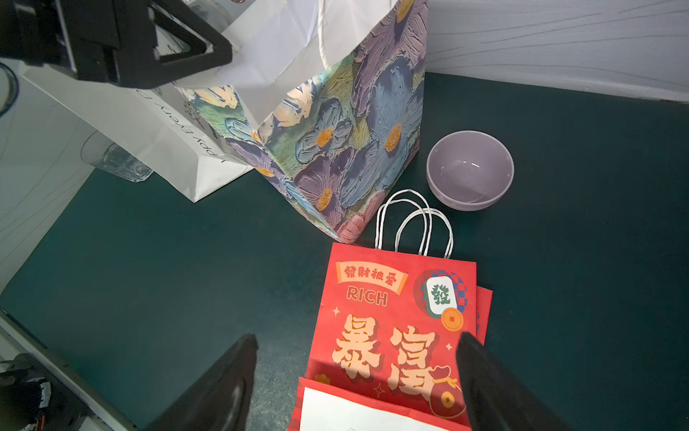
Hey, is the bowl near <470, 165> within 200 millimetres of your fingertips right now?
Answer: No.
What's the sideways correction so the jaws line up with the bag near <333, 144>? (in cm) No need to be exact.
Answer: 2 centimetres left.
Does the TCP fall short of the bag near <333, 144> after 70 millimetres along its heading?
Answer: Yes.
